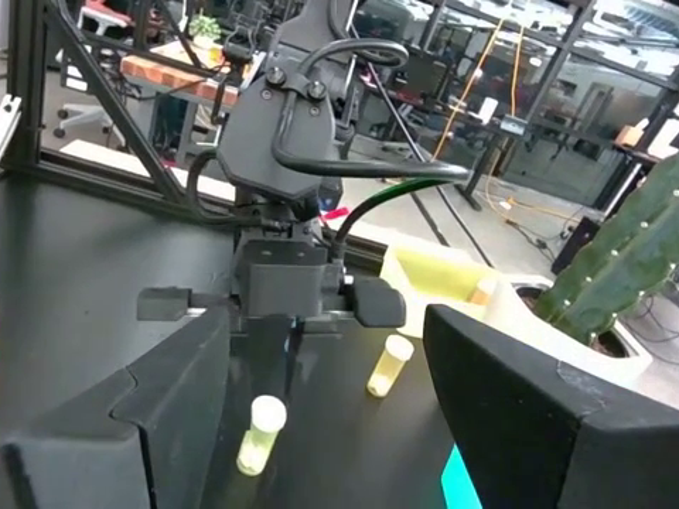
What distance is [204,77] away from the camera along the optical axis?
152.6 cm

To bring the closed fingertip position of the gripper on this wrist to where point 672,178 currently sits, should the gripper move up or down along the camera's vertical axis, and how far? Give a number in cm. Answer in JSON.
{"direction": "up", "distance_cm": 7.7}

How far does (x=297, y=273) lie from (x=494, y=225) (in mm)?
3896

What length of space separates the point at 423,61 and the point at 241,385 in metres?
3.768

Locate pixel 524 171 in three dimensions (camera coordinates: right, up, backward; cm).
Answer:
(181.3, 82.2, -475.9)

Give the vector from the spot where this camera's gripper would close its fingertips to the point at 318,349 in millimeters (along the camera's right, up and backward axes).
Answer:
(-22, -84, -386)

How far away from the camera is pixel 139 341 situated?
41.0 centimetres

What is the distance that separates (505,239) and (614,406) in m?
3.868

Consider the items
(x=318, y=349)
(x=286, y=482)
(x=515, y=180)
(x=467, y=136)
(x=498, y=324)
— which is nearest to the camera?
(x=286, y=482)

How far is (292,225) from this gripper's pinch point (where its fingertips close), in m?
0.193

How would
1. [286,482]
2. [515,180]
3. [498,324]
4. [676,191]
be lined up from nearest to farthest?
1. [286,482]
2. [676,191]
3. [498,324]
4. [515,180]

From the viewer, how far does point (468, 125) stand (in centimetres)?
429.0

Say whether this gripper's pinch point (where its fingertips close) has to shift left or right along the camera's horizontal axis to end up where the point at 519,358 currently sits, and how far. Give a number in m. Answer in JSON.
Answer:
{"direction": "right", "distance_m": 0.031}

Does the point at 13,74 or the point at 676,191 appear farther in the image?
the point at 13,74

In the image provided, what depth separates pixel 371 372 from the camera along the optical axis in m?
0.495

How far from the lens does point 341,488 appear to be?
0.359 metres

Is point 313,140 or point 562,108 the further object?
point 562,108

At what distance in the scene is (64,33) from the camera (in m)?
0.515

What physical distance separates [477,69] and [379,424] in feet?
14.130

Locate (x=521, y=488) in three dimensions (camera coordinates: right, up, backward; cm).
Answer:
(2.8, -3.6, -7.4)

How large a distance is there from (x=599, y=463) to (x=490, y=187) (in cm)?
495.1

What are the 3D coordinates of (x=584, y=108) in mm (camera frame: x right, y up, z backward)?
(2268, 1364, -4504)

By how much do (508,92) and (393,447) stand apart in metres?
4.416

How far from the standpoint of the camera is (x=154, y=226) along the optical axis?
0.587 m

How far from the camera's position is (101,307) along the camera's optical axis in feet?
1.404

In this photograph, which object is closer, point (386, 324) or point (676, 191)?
point (386, 324)

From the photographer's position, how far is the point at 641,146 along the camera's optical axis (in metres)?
3.996
